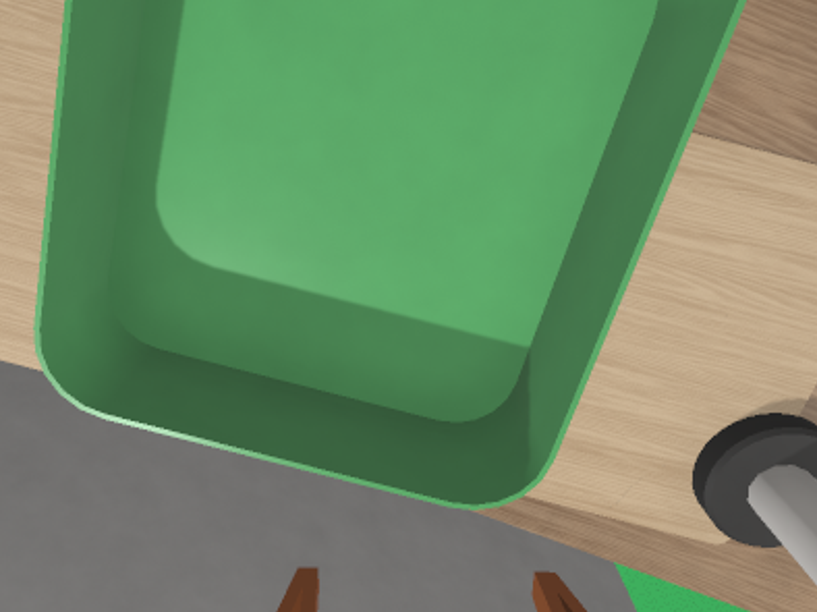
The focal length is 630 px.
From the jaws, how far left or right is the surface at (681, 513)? right by 21.4 cm
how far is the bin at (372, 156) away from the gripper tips 30.0 cm
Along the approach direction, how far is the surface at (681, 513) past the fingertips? 29.8 cm
